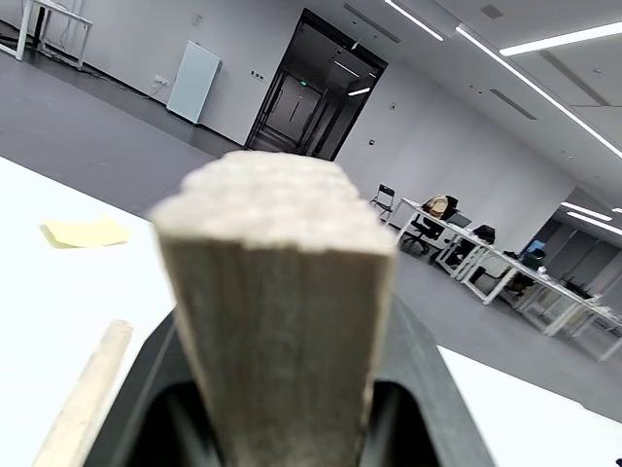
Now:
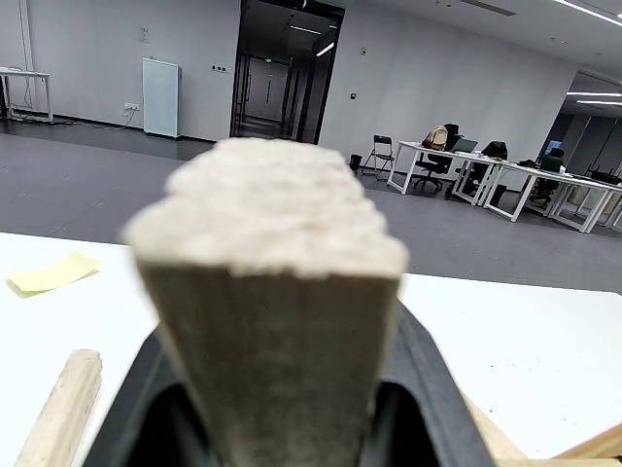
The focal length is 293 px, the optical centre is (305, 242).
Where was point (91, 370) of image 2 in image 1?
[127, 343]
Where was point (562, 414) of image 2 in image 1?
out of view
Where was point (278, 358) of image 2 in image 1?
on the gripper
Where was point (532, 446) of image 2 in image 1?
out of view
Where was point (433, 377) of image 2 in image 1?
on the gripper
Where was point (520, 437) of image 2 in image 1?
out of view
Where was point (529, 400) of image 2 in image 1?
out of view
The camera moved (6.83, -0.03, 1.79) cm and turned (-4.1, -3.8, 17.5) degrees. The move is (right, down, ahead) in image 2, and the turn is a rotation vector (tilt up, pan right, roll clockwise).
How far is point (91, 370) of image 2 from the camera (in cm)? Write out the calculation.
In image 1: (127, 343)
Lens distortion: small
Corrected for the turn = (127, 343) rotated by (4.1, 3.8, -17.5) degrees = (189, 360)
Shift in x = 189 − 91 = 98 px
Pixels from centre = 189 − 305 = -116 px
Depth = (focal length × move right − pixels from centre × move ahead) / shift = (293 × 6.83 − (-116) × 1.79) / 98 = (2001.19 − (-207.64)) / 98 = 2208.83 / 98 = 22.5 cm
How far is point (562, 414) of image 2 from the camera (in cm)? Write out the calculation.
In image 1: out of view, so can't triangulate
Depth by eye ≈ 29.9 cm
